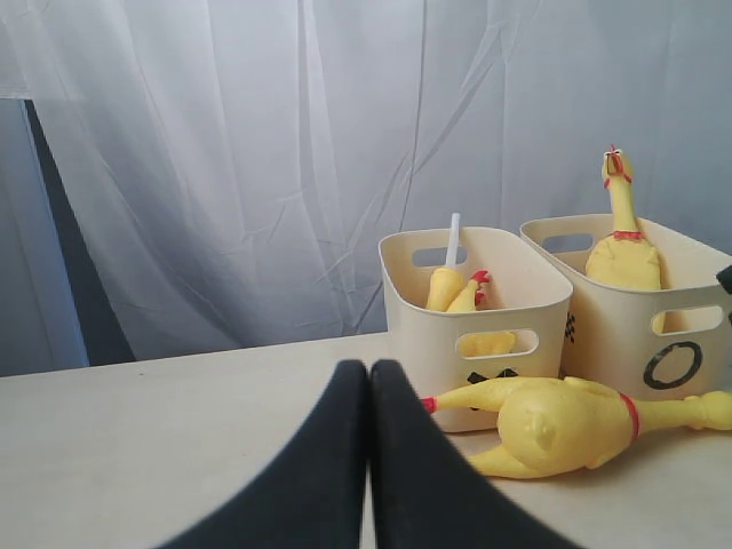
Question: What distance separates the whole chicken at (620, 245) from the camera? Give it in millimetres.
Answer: Around 705 millimetres

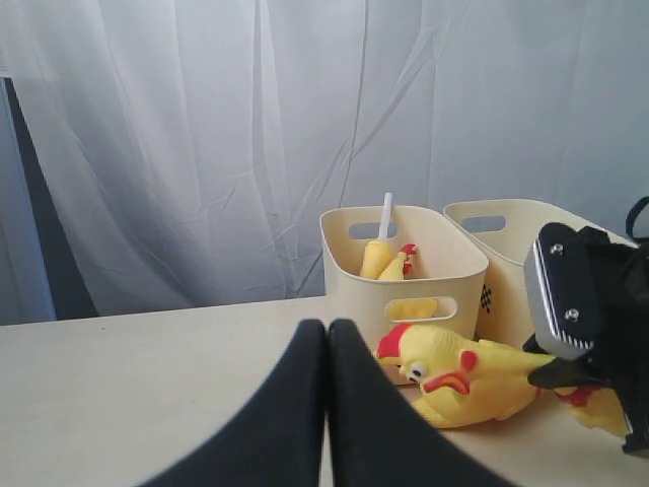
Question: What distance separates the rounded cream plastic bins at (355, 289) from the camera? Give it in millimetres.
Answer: Around 536 millimetres

